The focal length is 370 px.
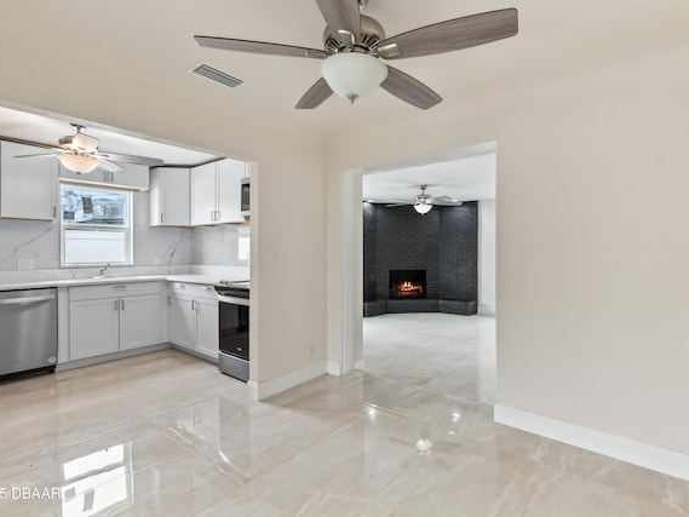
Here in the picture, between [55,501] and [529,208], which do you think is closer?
[55,501]

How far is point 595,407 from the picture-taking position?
230 cm

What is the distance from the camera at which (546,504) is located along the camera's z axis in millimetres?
1814

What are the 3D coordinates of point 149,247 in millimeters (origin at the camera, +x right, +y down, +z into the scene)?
(-2730, -152, 5196)

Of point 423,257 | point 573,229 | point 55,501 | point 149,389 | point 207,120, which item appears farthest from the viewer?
point 423,257

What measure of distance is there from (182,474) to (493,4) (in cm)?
289

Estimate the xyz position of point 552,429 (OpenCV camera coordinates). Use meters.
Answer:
(1.40, 1.14, 2.44)

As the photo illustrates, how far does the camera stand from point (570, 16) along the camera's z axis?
1.74 meters

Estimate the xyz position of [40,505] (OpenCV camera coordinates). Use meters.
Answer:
(-1.50, 1.22, 1.84)

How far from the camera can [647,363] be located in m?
2.13

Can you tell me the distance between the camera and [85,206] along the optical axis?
15.4ft

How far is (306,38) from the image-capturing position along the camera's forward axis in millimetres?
1958

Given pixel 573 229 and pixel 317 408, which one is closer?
pixel 573 229

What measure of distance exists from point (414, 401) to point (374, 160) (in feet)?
7.04

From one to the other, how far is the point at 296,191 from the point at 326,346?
1602mm

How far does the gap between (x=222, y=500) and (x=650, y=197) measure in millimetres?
2887

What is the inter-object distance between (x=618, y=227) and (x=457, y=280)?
5639mm

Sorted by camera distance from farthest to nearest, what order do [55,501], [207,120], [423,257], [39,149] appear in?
[423,257] → [39,149] → [207,120] → [55,501]

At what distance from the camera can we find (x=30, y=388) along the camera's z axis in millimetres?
3438

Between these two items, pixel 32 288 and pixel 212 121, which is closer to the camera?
pixel 212 121

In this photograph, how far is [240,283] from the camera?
369 cm

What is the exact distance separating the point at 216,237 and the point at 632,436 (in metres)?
4.92

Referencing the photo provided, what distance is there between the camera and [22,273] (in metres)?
4.17
